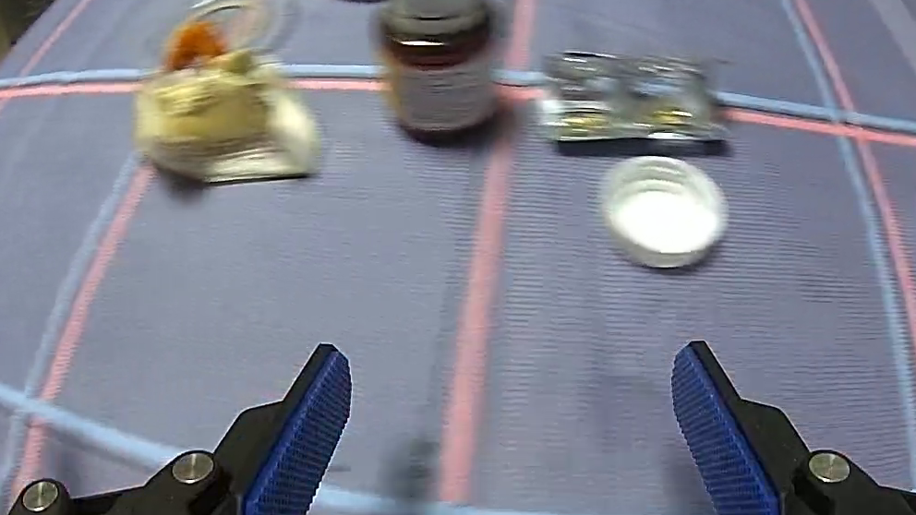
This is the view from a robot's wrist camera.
Question: If the white lid and the crumpled beige wrapper traded places in a tray, with the crumpled beige wrapper moving to where the white lid is, which way in the image would the crumpled beige wrapper move, right or left?
[1] right
[2] left
Answer: [1]

Question: To check whether a tray fits between them, you run a ruler from the white lid toward the crumpled beige wrapper. Which way in the picture does it point, left or right?
[1] right
[2] left
Answer: [2]

